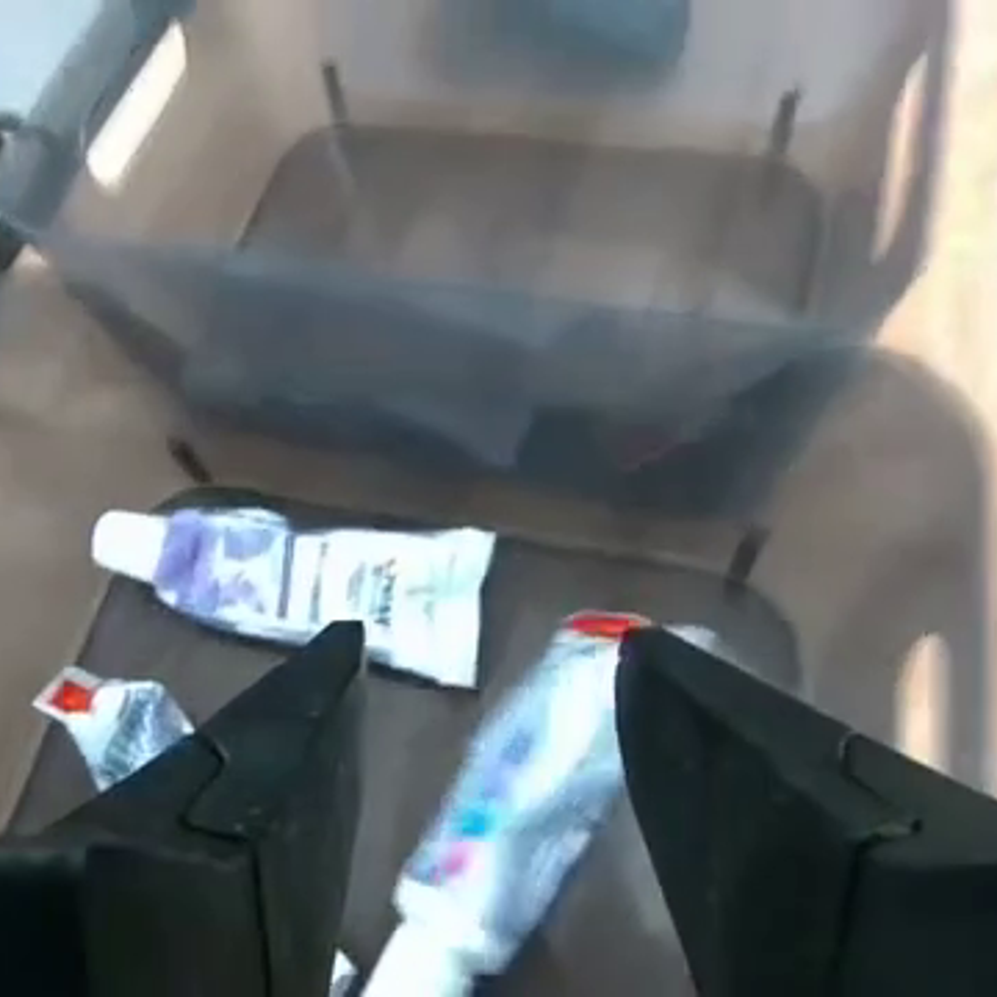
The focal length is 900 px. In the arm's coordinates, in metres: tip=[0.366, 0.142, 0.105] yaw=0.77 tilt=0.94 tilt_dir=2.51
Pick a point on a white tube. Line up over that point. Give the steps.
White tube: pixel (513, 776)
Going straight down, the gripper lands at: (543, 814)
Gap right in the image ~ -0.005 m
Gap up in the image ~ 0.008 m
Image right, in the arm's axes = (cos(yaw), sin(yaw)) = (cos(0.77), sin(0.77)) = (0.718, 0.696)
Image up, in the arm's axes = (-sin(yaw), cos(yaw)) = (-0.696, 0.718)
Move = gap right * image right + gap up * image up = -0.005 * (0.718, 0.696) + 0.008 * (-0.696, 0.718) = (-0.009, 0.002) m
Target = tip + move = (0.366, 0.142) + (-0.009, 0.002) = (0.357, 0.144) m
Distance to move = sqrt((-0.009)**2 + 0.002**2) = 0.009 m
Lined up before moving (within 0.02 m)? 0.009 < 0.02, so yes
